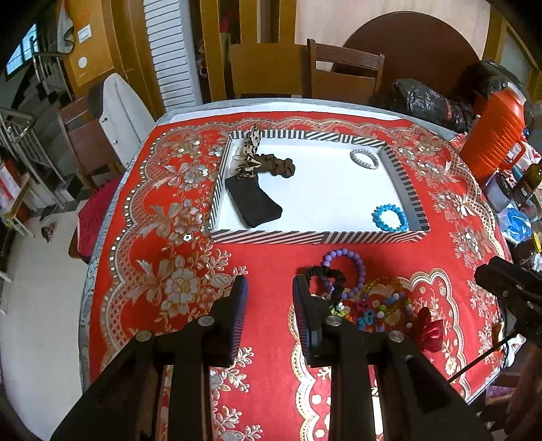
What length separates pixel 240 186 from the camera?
305 mm

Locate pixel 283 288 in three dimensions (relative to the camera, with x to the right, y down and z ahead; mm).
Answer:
(14, 75, 252)

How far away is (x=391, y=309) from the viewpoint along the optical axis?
23.1cm

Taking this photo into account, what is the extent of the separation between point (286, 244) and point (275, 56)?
911 millimetres

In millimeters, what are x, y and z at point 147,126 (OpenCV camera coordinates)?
(-567, -461, 748)

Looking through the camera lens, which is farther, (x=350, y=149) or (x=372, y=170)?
(x=350, y=149)

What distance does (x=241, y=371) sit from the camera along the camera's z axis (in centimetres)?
19.6

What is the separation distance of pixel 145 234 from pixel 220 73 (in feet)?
3.08

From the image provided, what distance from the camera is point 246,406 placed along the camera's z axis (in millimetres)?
171

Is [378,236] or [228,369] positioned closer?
[228,369]

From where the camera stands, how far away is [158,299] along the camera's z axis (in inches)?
9.34

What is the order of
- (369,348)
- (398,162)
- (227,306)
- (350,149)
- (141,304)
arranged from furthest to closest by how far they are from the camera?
1. (350,149)
2. (398,162)
3. (141,304)
4. (227,306)
5. (369,348)

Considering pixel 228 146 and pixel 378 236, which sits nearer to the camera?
pixel 378 236

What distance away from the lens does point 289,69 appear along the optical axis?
76.3 cm

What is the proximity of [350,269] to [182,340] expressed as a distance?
0.800 feet

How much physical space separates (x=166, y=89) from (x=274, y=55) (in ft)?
1.92

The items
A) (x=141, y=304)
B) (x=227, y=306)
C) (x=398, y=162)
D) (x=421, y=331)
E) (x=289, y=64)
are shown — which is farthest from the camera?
(x=289, y=64)

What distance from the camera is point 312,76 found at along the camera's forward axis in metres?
0.73

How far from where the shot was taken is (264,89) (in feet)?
2.80

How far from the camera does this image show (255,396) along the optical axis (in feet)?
0.59

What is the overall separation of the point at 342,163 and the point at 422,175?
0.694ft

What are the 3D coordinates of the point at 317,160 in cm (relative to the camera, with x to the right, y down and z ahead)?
(8.8, -12.9, 37.7)

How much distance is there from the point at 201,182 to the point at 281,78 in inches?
31.27
